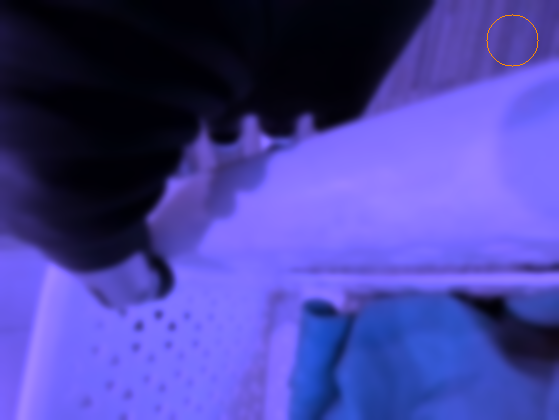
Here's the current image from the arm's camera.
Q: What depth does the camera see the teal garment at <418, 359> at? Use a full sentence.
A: From the lens, the teal garment at <418, 359> is about 13.6 cm away.
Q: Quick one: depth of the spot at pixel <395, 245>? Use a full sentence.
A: From the viewpoint of this photo, the spot at pixel <395, 245> is 6.1 cm away.
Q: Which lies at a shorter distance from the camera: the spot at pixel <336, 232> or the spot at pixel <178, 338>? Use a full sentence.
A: Between the spot at pixel <336, 232> and the spot at pixel <178, 338>, the one more in the foreground is the spot at pixel <336, 232>.
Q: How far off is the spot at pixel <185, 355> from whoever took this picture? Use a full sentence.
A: The spot at pixel <185, 355> lies at roughly 16.1 cm from the camera.
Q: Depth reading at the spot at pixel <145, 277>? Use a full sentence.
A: Along the camera's viewing axis, the spot at pixel <145, 277> is 7.8 cm out.
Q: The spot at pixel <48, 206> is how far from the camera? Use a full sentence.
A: The range from the camera to the spot at pixel <48, 206> is 4.5 cm.
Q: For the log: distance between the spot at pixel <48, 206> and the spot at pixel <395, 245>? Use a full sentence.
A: The estimated distance from the spot at pixel <395, 245> to the spot at pixel <48, 206> is 6.9 cm.
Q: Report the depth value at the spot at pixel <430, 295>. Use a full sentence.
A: The estimated depth of the spot at pixel <430, 295> from the camera is 14.5 cm.
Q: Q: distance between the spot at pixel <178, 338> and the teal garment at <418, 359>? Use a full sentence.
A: The 3D distance between the spot at pixel <178, 338> and the teal garment at <418, 359> comes to 13.4 cm.
